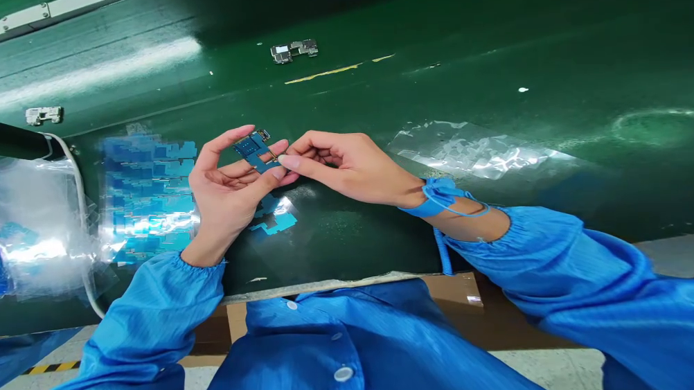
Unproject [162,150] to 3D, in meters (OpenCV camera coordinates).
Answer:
(-0.271, -0.090, 0.257)

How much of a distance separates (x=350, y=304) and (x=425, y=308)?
6.88 inches

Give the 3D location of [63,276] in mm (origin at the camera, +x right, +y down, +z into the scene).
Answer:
(-416, 166, 209)

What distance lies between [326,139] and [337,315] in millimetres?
357

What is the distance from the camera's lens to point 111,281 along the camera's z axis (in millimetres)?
217

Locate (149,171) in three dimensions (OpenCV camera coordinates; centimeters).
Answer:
(-28.9, -4.8, 25.1)

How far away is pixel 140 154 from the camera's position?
0.812 feet

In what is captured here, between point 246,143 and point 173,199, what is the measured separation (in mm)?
191

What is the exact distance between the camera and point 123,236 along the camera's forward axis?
235 millimetres

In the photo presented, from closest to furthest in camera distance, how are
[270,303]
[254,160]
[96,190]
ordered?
1. [254,160]
2. [96,190]
3. [270,303]

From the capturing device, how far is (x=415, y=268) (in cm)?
31.9

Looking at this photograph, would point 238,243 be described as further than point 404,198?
Yes

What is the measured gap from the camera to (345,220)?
1.002 ft

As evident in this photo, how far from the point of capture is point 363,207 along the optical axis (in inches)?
12.21

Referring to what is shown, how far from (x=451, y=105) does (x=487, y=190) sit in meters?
0.16

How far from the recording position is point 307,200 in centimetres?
29.6

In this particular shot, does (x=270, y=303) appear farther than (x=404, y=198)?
Yes

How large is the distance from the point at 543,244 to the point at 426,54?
0.33m

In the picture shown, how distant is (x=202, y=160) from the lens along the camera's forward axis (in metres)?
0.18

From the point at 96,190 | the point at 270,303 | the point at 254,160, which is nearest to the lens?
the point at 254,160

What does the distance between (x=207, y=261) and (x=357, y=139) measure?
9.16 inches

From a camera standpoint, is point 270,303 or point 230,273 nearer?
point 230,273

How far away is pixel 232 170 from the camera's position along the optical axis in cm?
20.3
